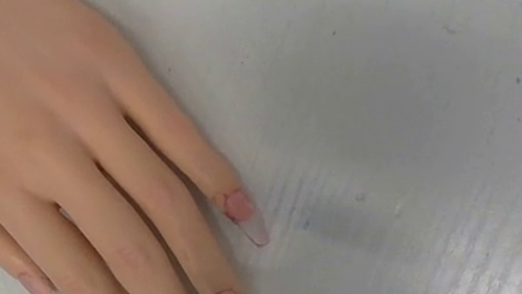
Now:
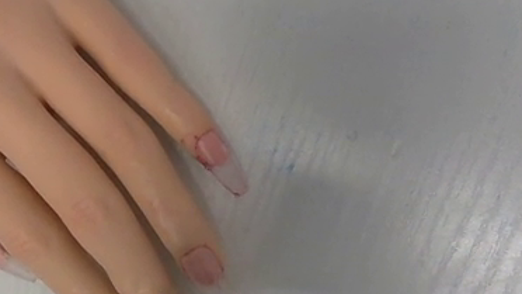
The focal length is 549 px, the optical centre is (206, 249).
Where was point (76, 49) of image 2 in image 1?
[126, 120]
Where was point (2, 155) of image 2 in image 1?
[58, 206]
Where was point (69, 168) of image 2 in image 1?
[116, 219]
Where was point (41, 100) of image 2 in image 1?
[95, 161]
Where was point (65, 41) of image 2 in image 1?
[117, 113]
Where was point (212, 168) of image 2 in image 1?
[239, 222]
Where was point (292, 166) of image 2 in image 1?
[308, 222]
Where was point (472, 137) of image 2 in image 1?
[464, 201]
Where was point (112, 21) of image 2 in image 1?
[157, 97]
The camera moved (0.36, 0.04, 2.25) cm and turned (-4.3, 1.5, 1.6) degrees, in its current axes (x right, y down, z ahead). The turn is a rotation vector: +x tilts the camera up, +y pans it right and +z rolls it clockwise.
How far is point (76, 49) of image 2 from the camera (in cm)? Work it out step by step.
In image 1: (126, 120)
Lens distortion: small
Corrected for the turn = (126, 120) rotated by (4.3, -1.5, -1.6) degrees = (105, 78)
Shift in x = 105 − 76 = 29 px
Pixels from centre = 105 − 206 = -101 px
Depth = (focal length × move right − pixels from centre × move ahead) / shift = (549 × 0.36 − (-101) × 2.25) / 29 = (197.64 − (-227.25)) / 29 = 424.89 / 29 = 14.7 cm
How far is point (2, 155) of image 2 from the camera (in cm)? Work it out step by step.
In image 1: (58, 206)
Lens distortion: small
Corrected for the turn = (58, 206) rotated by (4.3, -1.5, -1.6) degrees = (39, 168)
Shift in x = 39 − 2 = 37 px
Pixels from centre = 39 − 206 = -167 px
Depth = (focal length × move right − pixels from centre × move ahead) / shift = (549 × 0.36 − (-167) × 2.25) / 37 = (197.64 − (-375.75)) / 37 = 573.39 / 37 = 15.5 cm
